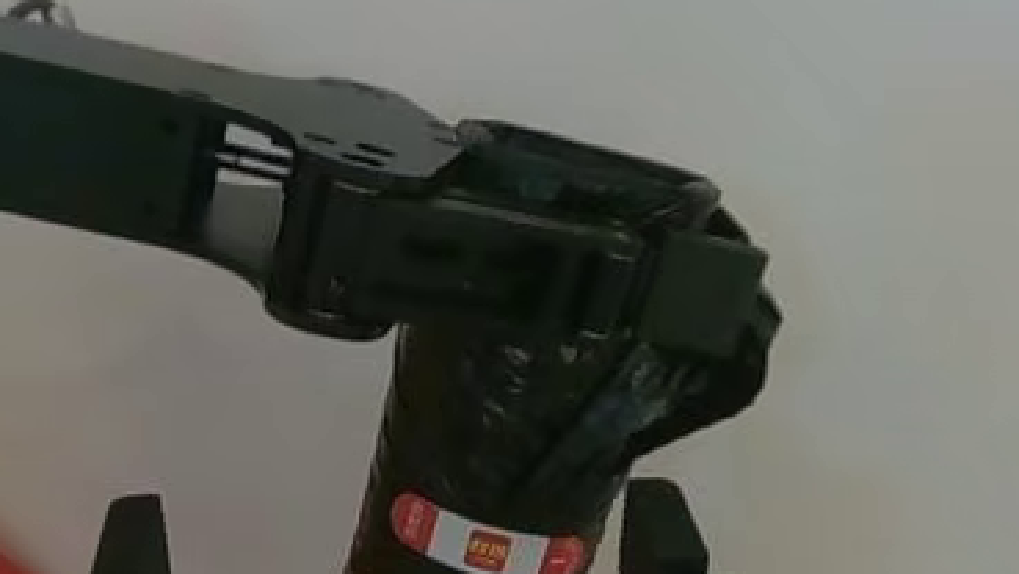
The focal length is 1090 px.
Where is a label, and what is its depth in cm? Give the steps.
Position in the image: (484, 550)
Opposite edges: (389, 521), (581, 571)
Apparent span = sqrt((581 - 389)**2 + (571 - 521)**2) = 198 px
True span ~ 3.6 cm
Distance = focal length * true span / apparent span = 1090 * 3.6 / 198 = 19.8 cm
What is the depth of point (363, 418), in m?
0.35
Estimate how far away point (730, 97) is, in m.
0.29
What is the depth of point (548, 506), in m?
0.19
